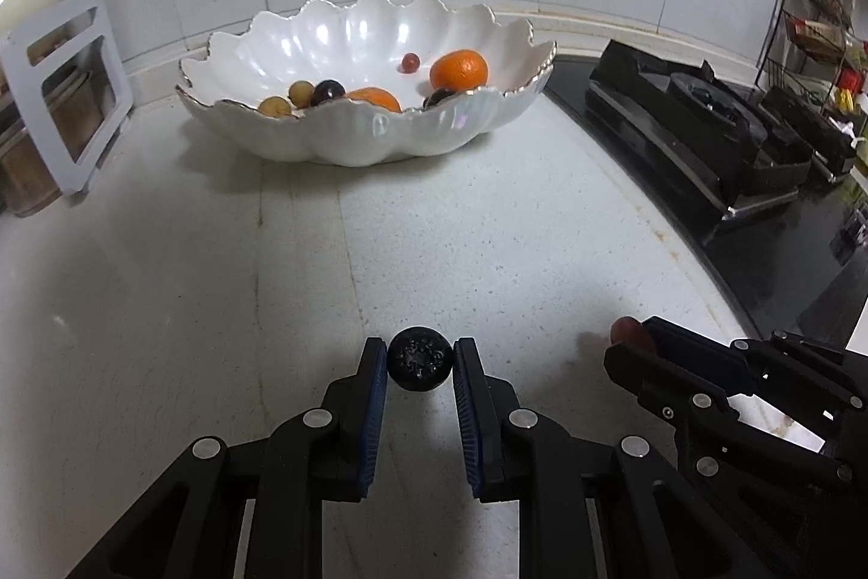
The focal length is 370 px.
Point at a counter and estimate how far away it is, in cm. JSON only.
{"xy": [243, 297], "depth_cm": 17.0}
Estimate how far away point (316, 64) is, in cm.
31.9
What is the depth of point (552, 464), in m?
0.06
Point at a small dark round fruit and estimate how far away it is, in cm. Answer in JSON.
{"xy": [419, 367], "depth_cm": 11.7}
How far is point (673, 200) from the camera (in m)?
0.22
